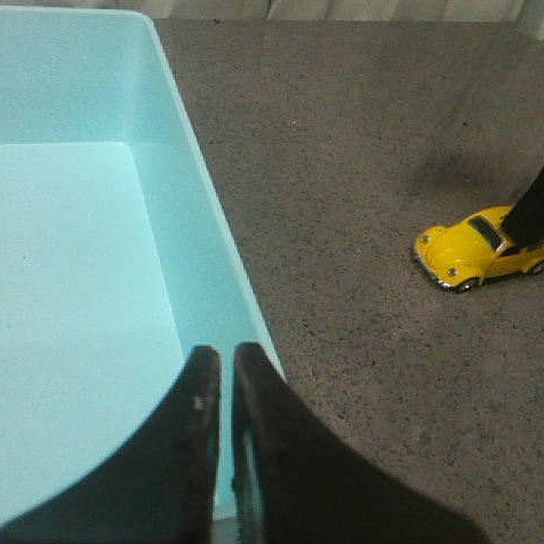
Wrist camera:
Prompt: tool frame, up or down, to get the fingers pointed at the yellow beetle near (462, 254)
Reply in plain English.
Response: Shift down.

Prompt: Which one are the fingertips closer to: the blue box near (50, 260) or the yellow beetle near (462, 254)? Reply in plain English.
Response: Should be the blue box.

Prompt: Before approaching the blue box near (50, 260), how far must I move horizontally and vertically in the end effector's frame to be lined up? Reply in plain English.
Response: Shift 4.1 inches to the left and 2.1 inches down.

